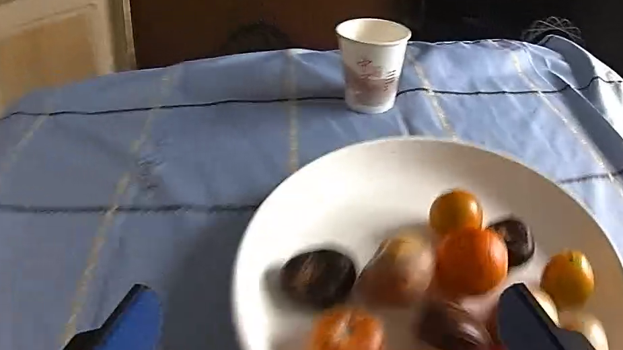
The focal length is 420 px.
Prompt: If the camera's view of one object were obstructed by the other after lining them up, which would be getting obstructed, the dark wrinkled fruit @ (317, 278) or the paper cup?
Response: The paper cup

Prompt: Suppose you tipped the photo onto its side so its top edge faced right. Which of the dark wrinkled fruit @ (317, 278) or the paper cup would sit nearer the left edge?
Response: The dark wrinkled fruit

Prompt: Which of the dark wrinkled fruit @ (317, 278) or the paper cup could a straight wire from the camera reach only using the longer length?
Response: The paper cup

Prompt: Cropping slivers off the image's lower edge, which object is lost sooner, the paper cup or the dark wrinkled fruit @ (317, 278)?
Response: The dark wrinkled fruit

